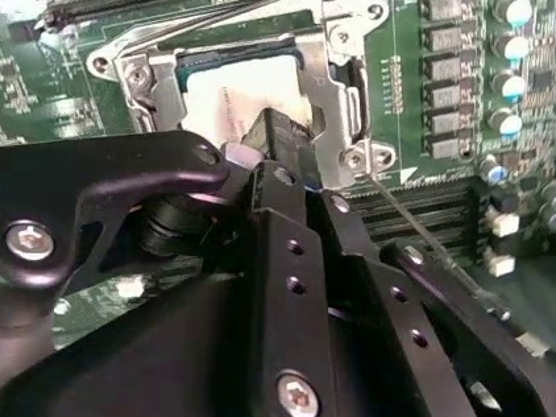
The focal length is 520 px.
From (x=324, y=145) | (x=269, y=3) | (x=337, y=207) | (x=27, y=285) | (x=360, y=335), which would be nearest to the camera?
(x=27, y=285)

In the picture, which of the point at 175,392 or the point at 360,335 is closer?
the point at 175,392

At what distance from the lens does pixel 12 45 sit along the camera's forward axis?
16.8cm

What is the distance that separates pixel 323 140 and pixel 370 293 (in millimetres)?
96

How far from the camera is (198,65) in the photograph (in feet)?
0.567

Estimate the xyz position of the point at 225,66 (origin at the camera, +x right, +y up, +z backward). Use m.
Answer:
(-0.018, 0.048, -0.172)

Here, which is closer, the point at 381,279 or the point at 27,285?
the point at 27,285

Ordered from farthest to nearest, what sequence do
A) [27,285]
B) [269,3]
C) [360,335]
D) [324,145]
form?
[324,145] → [269,3] → [360,335] → [27,285]

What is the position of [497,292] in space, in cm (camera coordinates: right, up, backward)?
(9.2, -3.5, -22.9)

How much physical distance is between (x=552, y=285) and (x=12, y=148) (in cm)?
21.9

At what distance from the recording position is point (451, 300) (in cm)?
11.1

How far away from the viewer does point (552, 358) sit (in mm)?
200

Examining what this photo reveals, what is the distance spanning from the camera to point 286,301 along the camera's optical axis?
79mm

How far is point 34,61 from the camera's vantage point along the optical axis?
172 millimetres

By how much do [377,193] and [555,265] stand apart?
0.088m

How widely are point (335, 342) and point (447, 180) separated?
0.143 meters

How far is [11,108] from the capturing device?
0.592ft

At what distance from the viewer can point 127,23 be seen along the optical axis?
0.167 meters

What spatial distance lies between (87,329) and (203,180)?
16.3 centimetres

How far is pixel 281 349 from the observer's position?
0.069 m

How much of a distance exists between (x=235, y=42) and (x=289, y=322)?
122 millimetres

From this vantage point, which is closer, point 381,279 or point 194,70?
point 381,279

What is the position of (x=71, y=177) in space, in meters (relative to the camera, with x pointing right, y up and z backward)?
(-0.034, 0.005, -0.083)
